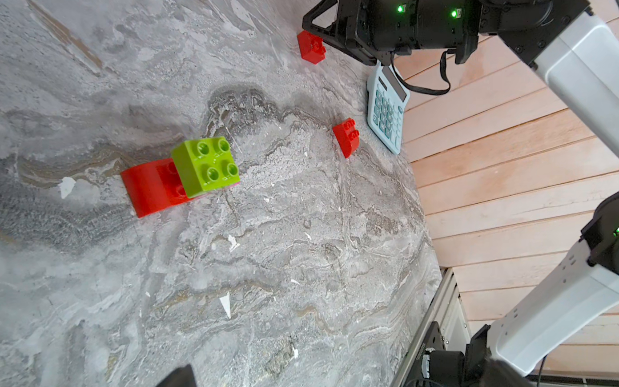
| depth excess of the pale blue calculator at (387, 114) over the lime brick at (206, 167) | 36.4 cm |
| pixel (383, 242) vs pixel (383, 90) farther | Pixel (383, 90) |
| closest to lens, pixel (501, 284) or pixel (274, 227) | Pixel (274, 227) |
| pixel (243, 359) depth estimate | 25.2 cm |
